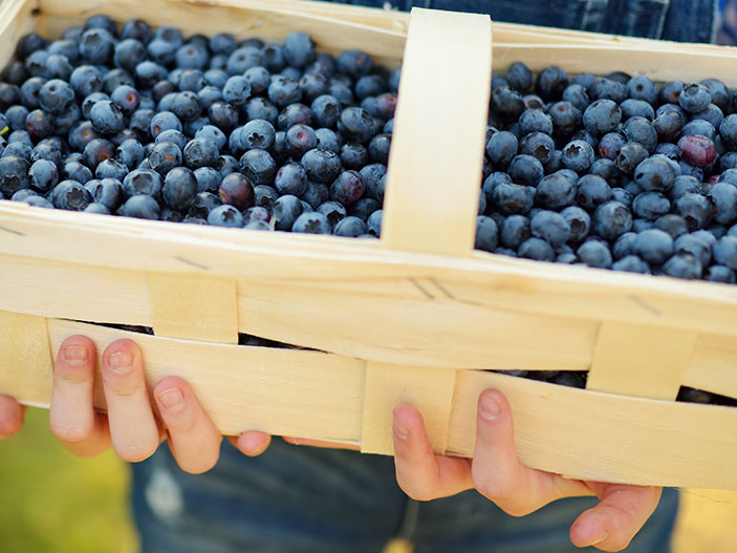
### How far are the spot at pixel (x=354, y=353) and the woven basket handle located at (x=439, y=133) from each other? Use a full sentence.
The estimated distance from the woven basket handle located at (x=439, y=133) to the spot at pixel (x=354, y=353) is 0.087 m.

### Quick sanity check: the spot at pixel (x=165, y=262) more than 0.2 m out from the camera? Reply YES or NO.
YES

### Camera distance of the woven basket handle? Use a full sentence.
From the look of it, the woven basket handle is 0.406 m from the camera.

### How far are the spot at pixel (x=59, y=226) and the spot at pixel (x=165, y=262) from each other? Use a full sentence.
In the real scene, the spot at pixel (x=59, y=226) and the spot at pixel (x=165, y=262) are separated by 0.038 m, point to point.

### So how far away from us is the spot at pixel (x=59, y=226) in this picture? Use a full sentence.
The camera's distance to the spot at pixel (x=59, y=226) comes out to 0.424 m.

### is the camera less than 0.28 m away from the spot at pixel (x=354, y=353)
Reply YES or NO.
NO

